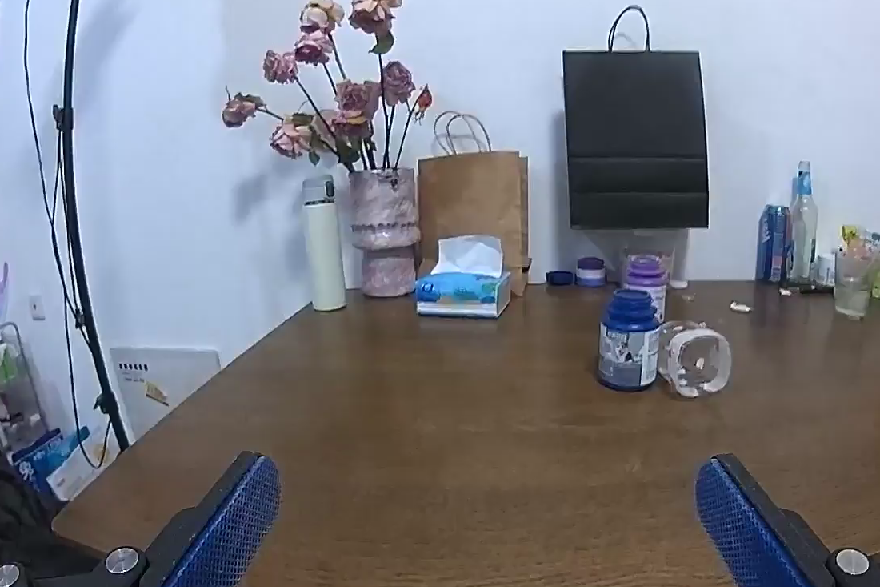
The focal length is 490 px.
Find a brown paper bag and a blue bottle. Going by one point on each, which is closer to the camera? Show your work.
Brown paper bag: pixel (465, 191), depth ~ 88.7 cm
Blue bottle: pixel (630, 325), depth ~ 48.1 cm
Depths: 48.1 < 88.7
Answer: blue bottle
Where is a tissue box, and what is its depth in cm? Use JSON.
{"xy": [438, 292], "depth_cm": 76.0}
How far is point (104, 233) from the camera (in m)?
1.010
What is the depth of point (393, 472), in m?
0.372
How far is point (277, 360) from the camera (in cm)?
60.7
